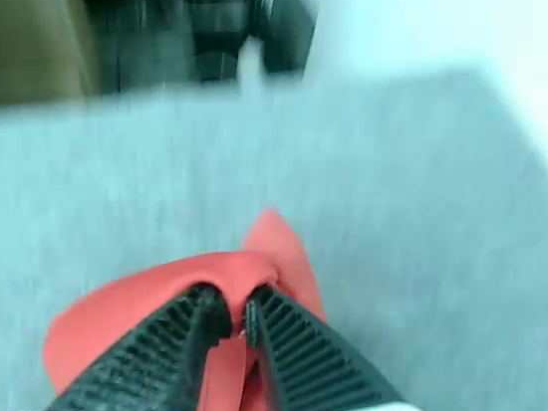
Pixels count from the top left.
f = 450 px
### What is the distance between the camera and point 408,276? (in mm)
Roughly 406 mm.

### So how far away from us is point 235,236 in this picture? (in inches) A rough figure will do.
16 in from the camera.

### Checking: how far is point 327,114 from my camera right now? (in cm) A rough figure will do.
Estimated at 49 cm.

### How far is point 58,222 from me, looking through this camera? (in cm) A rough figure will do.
Somewhere near 41 cm.

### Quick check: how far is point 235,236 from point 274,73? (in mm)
My estimate is 1160 mm.

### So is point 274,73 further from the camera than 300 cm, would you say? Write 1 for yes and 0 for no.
0

